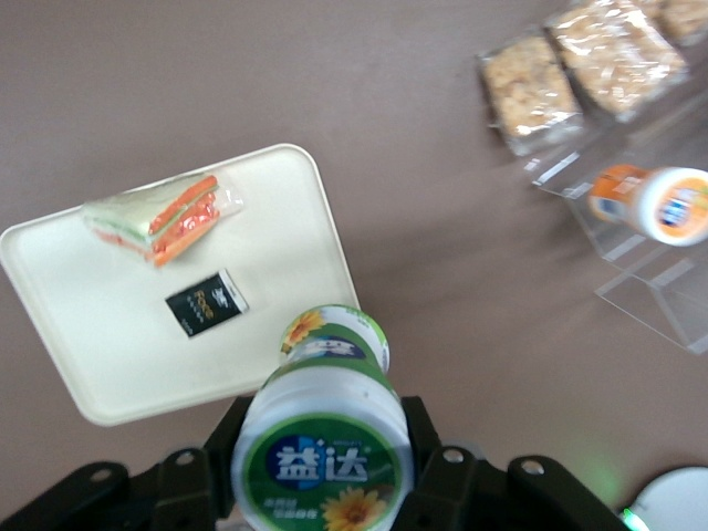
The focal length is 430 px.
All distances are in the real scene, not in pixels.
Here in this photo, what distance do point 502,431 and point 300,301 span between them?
315mm

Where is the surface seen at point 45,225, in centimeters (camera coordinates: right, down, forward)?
(-36.2, -4.8, 48.7)

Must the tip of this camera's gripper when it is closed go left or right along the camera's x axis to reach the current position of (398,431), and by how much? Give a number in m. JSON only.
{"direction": "right", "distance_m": 0.021}

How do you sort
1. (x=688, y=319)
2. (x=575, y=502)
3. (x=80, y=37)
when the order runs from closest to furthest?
(x=575, y=502), (x=80, y=37), (x=688, y=319)

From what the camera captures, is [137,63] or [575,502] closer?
[575,502]

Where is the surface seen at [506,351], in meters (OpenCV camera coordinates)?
(0.181, 0.105, 0.523)

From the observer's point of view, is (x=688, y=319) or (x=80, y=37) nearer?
(x=80, y=37)

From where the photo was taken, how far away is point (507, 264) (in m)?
0.494

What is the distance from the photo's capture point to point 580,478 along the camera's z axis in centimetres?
57.2

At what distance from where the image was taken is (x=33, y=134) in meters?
0.463

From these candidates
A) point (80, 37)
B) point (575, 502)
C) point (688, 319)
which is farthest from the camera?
point (688, 319)

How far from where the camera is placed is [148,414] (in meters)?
0.553

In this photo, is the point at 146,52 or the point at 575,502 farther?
the point at 146,52

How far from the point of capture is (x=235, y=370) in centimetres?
53.2

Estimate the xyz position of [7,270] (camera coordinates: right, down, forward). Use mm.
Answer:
(-414, 5, 497)

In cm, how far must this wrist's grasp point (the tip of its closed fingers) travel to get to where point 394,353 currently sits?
37.9

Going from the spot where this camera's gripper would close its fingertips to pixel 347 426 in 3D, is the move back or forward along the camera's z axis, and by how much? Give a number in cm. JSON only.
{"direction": "back", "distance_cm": 3.8}

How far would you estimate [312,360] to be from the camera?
139 mm

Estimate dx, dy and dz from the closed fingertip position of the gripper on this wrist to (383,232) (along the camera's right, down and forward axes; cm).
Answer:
(3.7, -9.1, 33.1)

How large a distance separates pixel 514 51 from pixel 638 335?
1.197ft

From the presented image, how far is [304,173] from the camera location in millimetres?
466

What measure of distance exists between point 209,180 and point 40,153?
196 millimetres

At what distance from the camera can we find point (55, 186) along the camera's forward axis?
477mm

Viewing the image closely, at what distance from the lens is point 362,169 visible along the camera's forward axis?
0.468m

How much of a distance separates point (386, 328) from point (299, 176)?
206mm

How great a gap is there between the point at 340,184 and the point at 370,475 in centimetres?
38.3

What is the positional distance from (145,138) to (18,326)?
29.4cm
